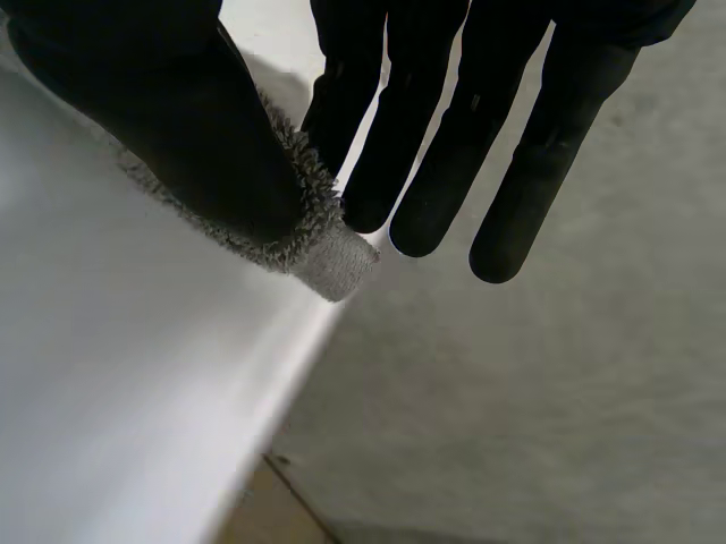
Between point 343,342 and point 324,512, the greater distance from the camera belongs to point 324,512.
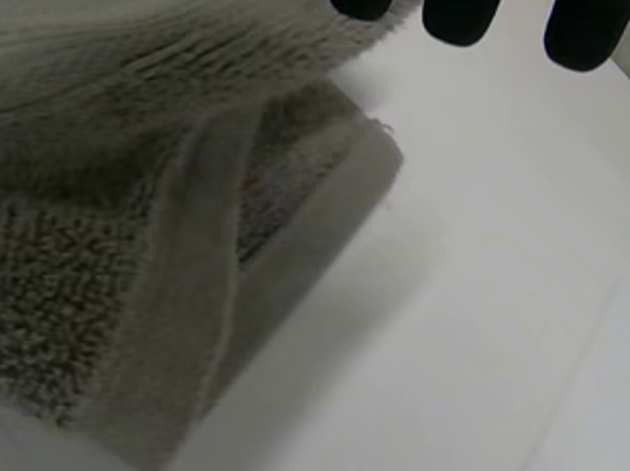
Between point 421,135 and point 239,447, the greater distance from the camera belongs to point 421,135.
